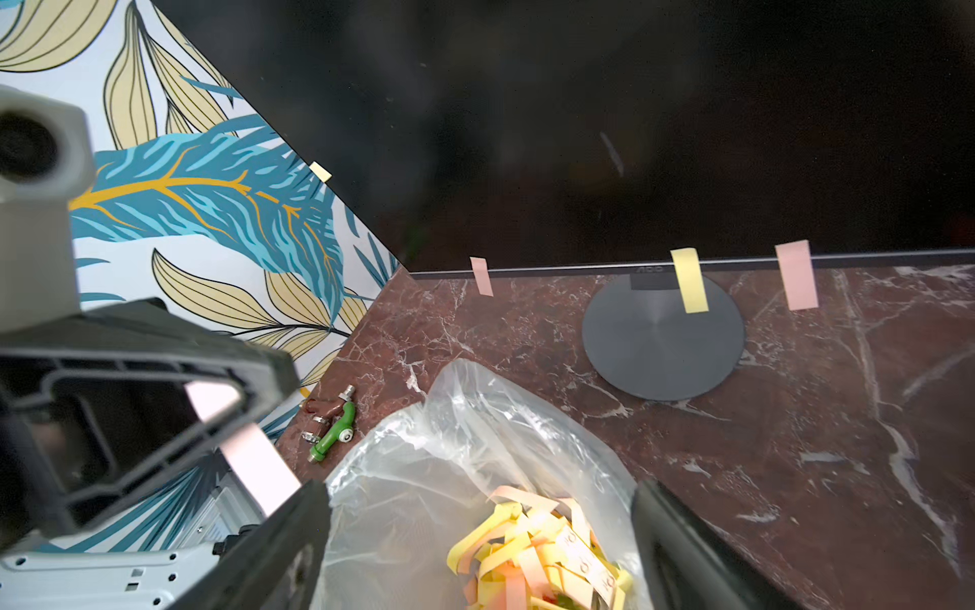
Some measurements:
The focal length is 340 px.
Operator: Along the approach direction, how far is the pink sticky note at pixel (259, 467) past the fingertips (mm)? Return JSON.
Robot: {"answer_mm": 28}
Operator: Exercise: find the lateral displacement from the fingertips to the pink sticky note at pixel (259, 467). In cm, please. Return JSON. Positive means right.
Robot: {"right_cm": -8.5}
